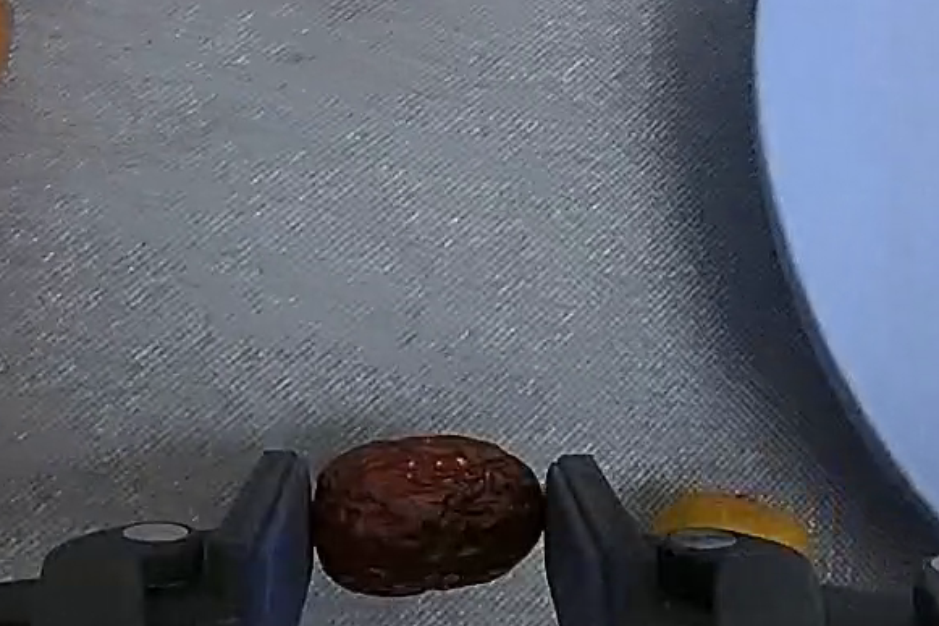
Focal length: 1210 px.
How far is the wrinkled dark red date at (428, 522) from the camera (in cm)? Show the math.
Real size ≈ 1.8 cm
Edge pixels: (418, 438), (437, 589)
Size in the image = √((437 - 418)² + (589 - 438)²) = 152 px
Distance = focal length × real size / size in the image = 1210 × 1.8 / 152 = 14.3 cm
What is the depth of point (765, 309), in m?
0.22
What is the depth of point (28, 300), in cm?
19.3
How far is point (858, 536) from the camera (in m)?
0.20
